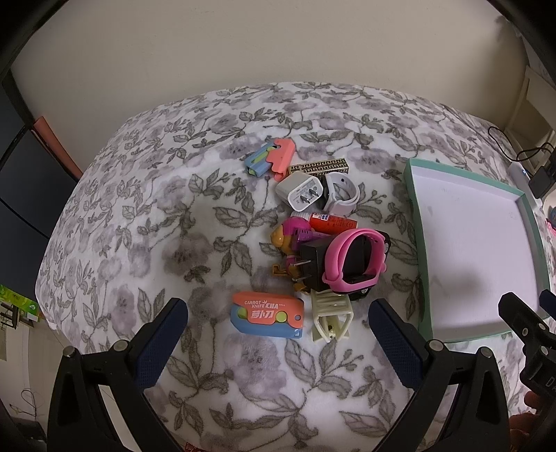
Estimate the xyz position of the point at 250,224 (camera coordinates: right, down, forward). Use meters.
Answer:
(-0.032, -0.017, 0.258)

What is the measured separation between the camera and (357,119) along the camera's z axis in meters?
0.329

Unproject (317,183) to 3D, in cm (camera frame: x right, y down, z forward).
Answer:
(4.4, -6.1, 22.8)

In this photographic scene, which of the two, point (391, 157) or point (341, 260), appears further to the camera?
point (391, 157)

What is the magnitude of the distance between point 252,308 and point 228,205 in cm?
14.5

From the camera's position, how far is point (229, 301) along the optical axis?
21.9cm

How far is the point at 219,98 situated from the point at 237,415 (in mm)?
628

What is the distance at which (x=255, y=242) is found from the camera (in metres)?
0.247

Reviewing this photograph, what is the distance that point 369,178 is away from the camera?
265 millimetres

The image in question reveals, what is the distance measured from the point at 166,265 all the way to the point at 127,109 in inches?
29.95

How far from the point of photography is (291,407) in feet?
0.521

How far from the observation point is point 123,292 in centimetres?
24.1

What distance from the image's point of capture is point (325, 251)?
168mm

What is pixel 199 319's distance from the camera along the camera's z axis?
0.700 ft

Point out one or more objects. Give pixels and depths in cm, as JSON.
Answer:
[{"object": "orange-and-blue toy knife", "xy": [267, 315], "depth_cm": 18.8}, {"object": "small red tube", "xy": [332, 222], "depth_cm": 22.1}]

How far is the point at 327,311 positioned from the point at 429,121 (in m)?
0.440

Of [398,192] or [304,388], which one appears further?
[398,192]

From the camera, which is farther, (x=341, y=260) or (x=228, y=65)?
(x=228, y=65)
